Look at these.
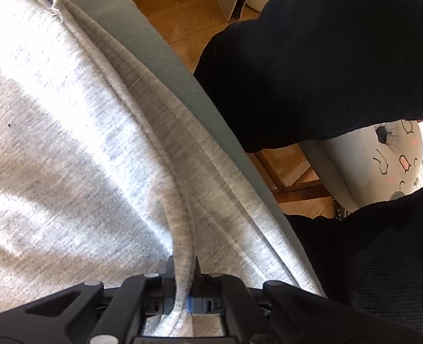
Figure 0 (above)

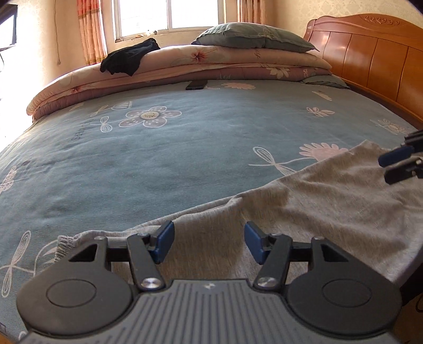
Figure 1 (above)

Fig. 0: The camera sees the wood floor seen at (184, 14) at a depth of 788 millimetres.
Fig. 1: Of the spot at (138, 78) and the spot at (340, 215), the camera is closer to the spot at (340, 215).
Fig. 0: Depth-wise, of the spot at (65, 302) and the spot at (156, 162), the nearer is the spot at (65, 302).
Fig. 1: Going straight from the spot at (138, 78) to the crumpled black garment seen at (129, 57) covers 132 millimetres.
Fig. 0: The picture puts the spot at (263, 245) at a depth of 181 millimetres.
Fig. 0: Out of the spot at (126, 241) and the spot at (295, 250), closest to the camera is the spot at (126, 241).
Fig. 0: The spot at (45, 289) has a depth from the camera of 131 millimetres.
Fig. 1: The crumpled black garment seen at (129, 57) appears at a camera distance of 736 millimetres.
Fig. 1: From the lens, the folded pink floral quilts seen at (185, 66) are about 879 millimetres away.
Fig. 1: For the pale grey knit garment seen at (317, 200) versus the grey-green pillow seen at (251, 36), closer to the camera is the pale grey knit garment.
